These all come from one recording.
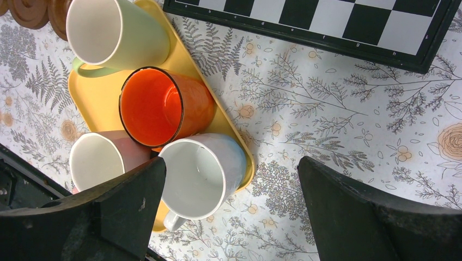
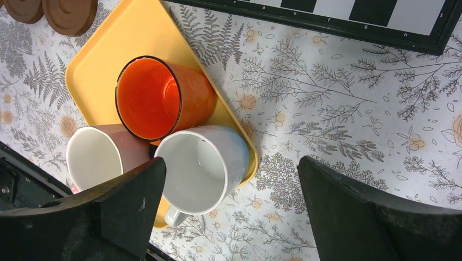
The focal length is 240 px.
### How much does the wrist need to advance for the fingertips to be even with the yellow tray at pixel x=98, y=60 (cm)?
approx. 24.5 cm

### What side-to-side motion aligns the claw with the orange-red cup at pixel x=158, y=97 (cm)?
10.1 cm to the left

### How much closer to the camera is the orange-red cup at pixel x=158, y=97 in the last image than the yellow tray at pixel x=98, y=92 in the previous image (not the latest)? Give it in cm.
7.2 cm

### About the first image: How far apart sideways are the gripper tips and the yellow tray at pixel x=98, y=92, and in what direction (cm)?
22.5 cm to the left

